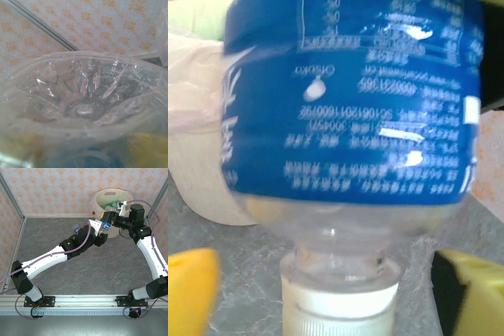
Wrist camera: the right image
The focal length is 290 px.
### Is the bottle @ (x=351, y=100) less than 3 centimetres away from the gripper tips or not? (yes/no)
no

